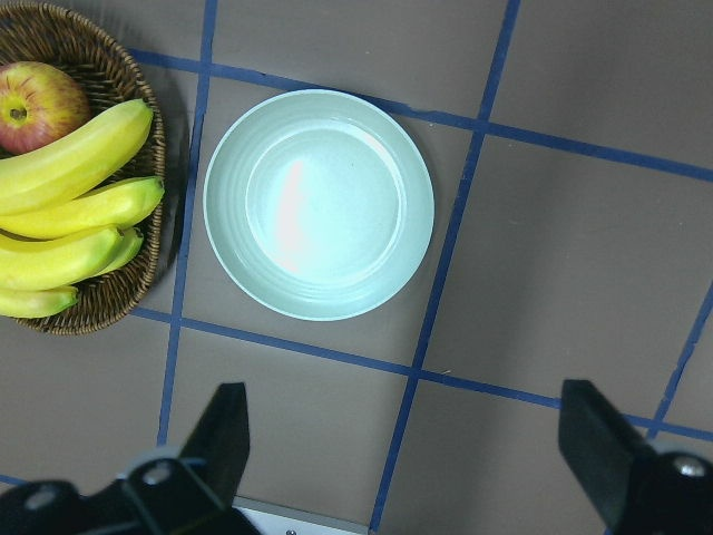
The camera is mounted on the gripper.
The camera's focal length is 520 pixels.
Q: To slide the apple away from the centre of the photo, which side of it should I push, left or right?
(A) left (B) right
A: (B) right
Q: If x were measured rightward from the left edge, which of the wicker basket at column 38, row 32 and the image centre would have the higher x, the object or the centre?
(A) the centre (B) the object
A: (A) the centre
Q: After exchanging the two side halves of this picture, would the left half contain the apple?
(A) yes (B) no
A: (B) no
